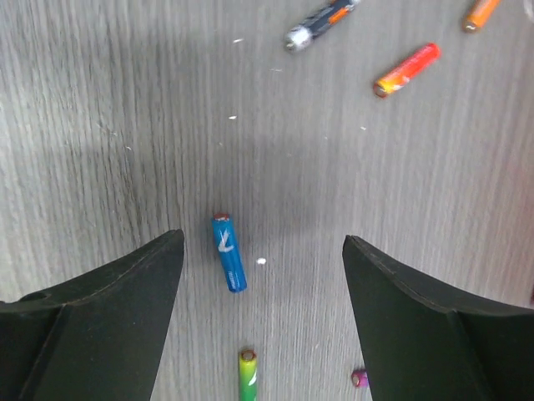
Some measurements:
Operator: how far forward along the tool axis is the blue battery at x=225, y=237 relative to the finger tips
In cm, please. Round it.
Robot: approximately 1cm
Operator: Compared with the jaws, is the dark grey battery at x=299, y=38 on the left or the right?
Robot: right
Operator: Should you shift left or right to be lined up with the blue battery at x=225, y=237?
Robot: left
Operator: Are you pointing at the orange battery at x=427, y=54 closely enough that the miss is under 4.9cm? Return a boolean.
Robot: false
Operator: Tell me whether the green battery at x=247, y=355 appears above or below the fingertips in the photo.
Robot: below
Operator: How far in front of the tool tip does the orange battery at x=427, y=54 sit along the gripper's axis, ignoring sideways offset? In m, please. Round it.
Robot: approximately 0.10m
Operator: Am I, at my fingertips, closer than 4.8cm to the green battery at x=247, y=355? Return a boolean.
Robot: false
